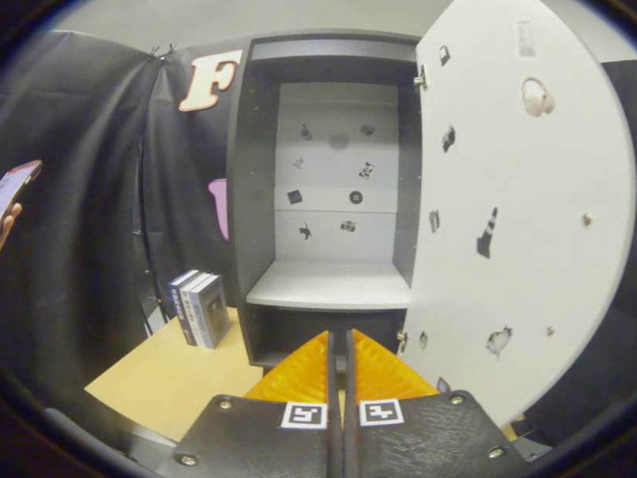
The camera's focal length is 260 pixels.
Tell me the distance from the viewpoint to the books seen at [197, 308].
65.6cm

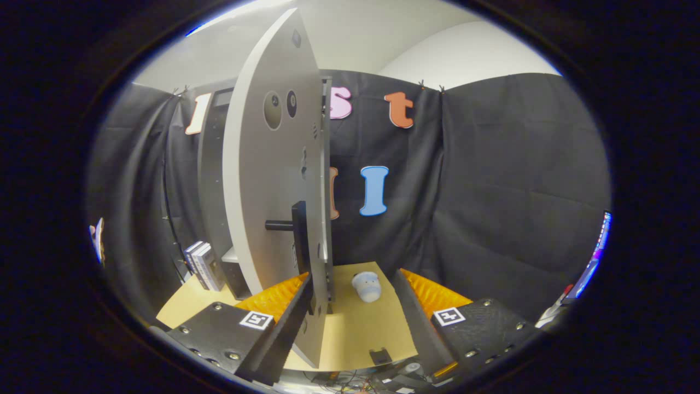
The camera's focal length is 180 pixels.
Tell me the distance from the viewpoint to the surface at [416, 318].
8.2cm

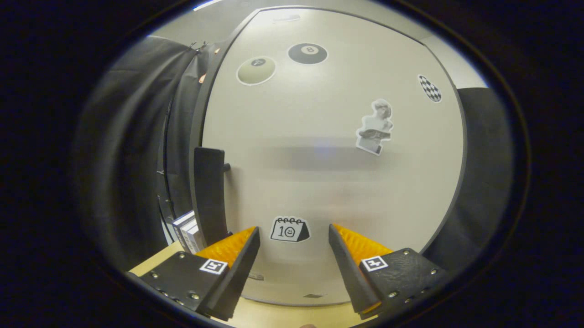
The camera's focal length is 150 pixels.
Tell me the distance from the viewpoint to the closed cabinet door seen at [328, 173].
12.8cm

